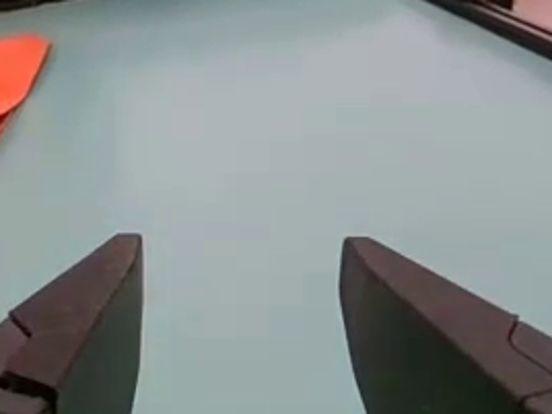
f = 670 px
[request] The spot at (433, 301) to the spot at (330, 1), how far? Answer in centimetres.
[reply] 63.8 centimeters
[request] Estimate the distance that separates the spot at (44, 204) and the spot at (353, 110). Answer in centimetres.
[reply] 22.6 centimeters
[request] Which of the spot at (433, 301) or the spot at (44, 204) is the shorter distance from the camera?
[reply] the spot at (433, 301)
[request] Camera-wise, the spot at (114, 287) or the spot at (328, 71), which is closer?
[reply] the spot at (114, 287)
